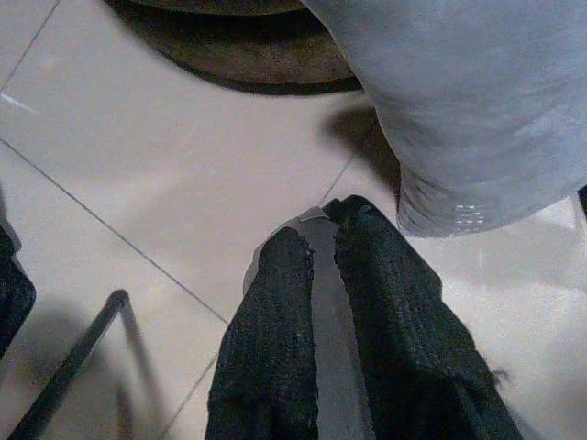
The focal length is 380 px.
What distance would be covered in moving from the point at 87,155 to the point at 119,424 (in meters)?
0.407

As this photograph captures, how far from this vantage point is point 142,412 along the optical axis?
0.544 metres

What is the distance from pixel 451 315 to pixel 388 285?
0.040ft

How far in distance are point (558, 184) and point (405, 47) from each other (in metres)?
0.212

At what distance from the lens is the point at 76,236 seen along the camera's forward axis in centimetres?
54.8

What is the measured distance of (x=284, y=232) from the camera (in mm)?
94

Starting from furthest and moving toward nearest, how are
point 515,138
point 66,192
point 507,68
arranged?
point 66,192 > point 515,138 > point 507,68

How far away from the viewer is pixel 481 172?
25.7 centimetres

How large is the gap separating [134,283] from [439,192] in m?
0.425

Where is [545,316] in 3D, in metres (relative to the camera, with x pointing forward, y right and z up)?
(0.468, 0.320, -0.125)

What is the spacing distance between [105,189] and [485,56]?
530 mm

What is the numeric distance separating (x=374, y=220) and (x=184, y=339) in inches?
19.19

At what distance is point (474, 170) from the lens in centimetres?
25.5

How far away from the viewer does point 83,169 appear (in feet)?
1.820

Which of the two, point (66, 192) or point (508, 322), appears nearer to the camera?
point (508, 322)

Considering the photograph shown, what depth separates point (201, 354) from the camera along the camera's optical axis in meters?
0.515

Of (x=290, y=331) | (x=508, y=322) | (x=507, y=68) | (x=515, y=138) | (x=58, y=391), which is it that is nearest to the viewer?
(x=290, y=331)

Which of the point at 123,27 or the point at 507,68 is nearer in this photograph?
the point at 507,68

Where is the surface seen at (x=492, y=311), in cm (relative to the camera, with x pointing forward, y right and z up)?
(48.0, 25.9, -12.1)

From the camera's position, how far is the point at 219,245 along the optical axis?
0.510 meters

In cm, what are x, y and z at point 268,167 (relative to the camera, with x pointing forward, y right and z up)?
(50.0, -3.6, 7.0)

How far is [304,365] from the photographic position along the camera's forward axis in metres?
0.062

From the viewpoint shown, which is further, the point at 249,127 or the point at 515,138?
the point at 249,127
